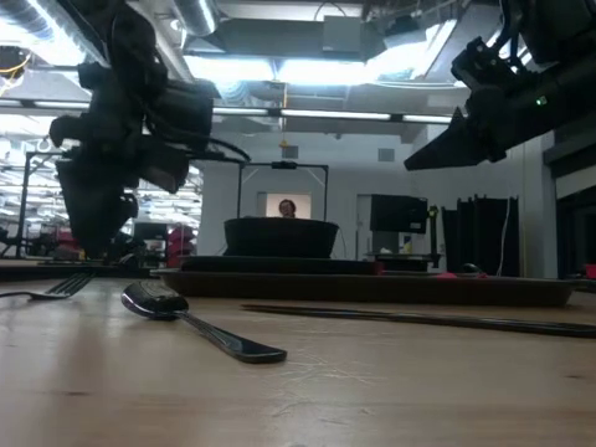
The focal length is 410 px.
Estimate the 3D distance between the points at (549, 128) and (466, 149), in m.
0.075
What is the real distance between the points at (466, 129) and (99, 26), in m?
0.402
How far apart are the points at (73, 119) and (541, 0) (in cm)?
43.7
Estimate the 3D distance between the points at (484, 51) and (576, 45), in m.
0.094
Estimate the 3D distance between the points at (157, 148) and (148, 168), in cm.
2.4
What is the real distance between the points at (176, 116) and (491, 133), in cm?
33.8
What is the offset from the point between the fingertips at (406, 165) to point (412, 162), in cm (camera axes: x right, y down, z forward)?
0.5, -0.3, -0.9
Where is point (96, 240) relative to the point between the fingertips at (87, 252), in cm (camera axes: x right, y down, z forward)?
-0.6, -1.1, 2.6
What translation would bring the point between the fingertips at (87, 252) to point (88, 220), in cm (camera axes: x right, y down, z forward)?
1.1, -3.2, -1.8
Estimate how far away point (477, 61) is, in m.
0.377
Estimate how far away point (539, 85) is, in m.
0.381
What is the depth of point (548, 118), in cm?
38.2
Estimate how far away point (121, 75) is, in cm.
45.2
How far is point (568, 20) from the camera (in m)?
0.370
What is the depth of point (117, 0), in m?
0.449
